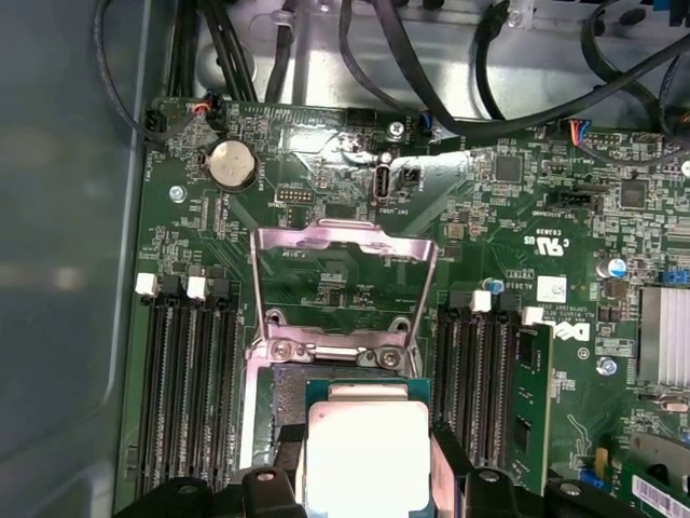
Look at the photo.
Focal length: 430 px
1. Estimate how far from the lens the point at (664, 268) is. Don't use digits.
nineteen centimetres
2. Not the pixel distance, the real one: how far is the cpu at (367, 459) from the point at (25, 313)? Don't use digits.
twelve centimetres
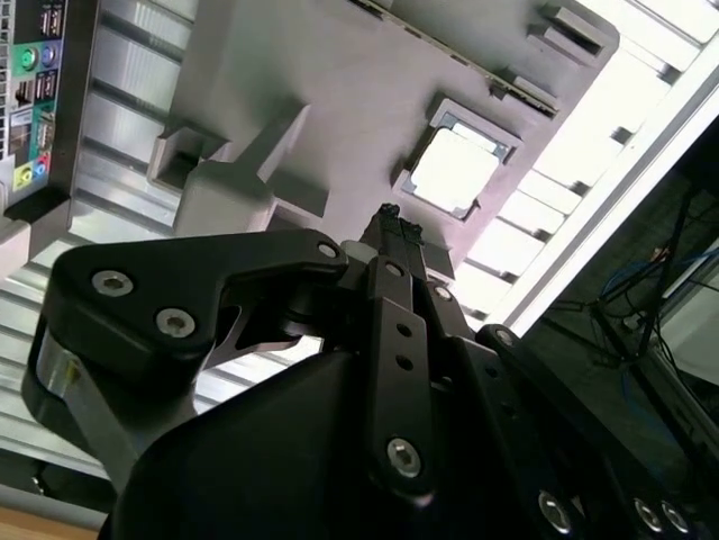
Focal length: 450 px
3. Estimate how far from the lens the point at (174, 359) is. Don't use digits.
seven centimetres
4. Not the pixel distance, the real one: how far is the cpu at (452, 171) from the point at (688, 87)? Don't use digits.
fifteen centimetres
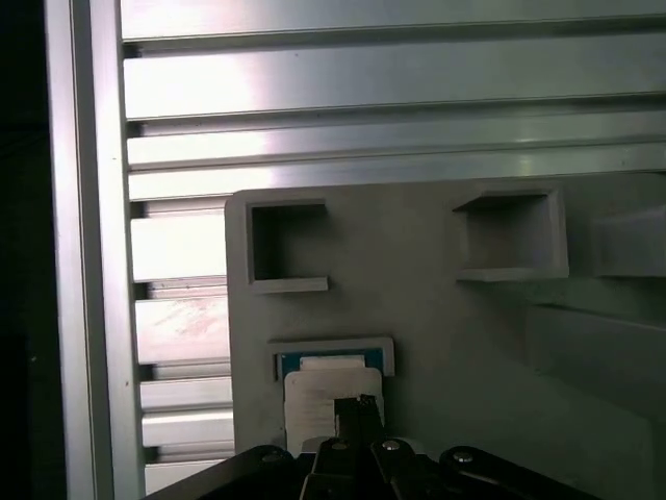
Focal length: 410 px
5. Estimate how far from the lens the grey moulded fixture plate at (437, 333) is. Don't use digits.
twenty centimetres
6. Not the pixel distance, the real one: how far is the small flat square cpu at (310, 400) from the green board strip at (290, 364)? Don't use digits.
two centimetres
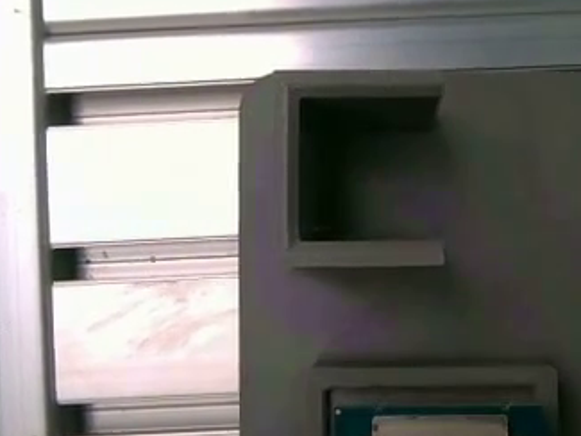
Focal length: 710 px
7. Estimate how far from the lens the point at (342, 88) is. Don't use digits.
fourteen centimetres
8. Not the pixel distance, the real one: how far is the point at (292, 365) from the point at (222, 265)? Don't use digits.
three centimetres
